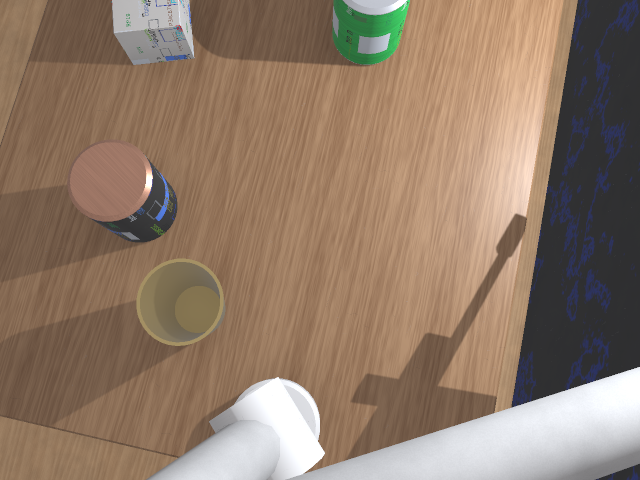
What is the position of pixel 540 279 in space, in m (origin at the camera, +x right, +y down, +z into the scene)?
(0.442, 0.079, 1.286)

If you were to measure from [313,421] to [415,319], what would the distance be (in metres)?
0.144

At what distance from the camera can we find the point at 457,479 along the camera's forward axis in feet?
1.063

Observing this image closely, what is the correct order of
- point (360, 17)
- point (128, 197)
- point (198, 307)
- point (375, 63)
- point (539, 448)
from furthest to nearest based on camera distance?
point (375, 63) > point (198, 307) > point (360, 17) > point (128, 197) > point (539, 448)

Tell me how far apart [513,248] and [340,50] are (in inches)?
10.84

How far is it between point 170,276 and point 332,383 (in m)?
0.189

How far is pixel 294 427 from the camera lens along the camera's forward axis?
0.487 meters

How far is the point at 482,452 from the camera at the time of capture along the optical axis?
0.332 m

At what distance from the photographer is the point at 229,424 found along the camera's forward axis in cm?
47.9

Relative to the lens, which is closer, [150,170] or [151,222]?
[150,170]

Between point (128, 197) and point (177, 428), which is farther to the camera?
point (177, 428)

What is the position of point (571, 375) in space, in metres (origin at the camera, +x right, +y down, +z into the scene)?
(0.402, 0.216, 1.025)

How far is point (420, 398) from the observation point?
0.627 meters

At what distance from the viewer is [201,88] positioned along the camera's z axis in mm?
686

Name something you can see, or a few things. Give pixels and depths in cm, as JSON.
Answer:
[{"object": "cup", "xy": [180, 302], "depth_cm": 64.0}]

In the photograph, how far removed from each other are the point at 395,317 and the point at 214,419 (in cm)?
22.7

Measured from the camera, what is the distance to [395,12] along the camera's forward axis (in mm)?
593

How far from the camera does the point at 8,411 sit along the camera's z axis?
625mm
